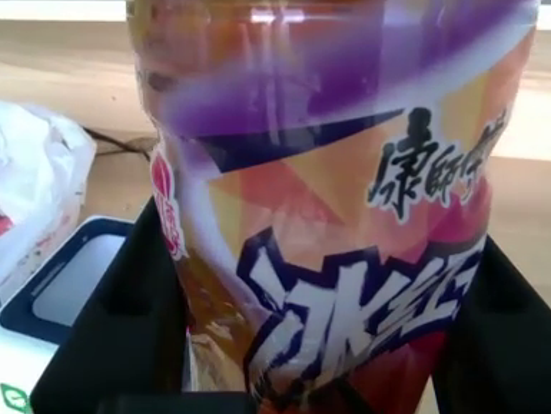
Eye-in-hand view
As seen in the photo, which lies farther from the camera: point (321,396) or the scanner located at (52,320)?
Answer: scanner located at (52,320)
Guess how far point (311,391) is from the lens. In mm, please.
Answer: 85
Work out how far point (404,284) is from the camera's viewpoint. In mm, please.
Answer: 75
How much distance lies between the scanner located at (52,320) and point (342,270), point to point, in mm?
Answer: 214
